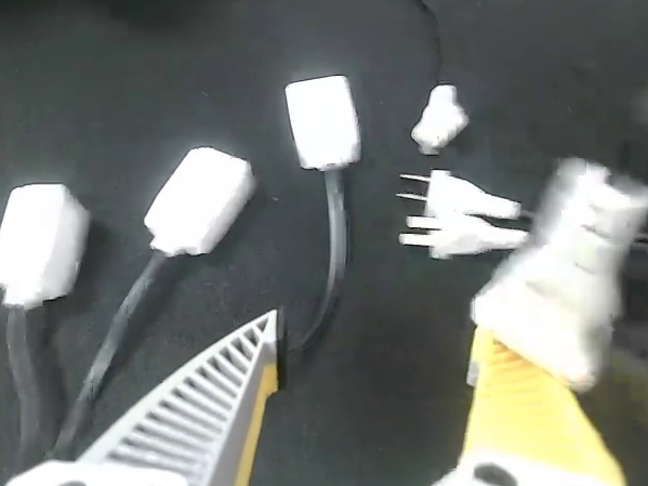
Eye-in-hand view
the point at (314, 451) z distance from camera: 20.8 centimetres.
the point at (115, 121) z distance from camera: 33.2 centimetres.
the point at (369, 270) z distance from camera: 25.4 centimetres.
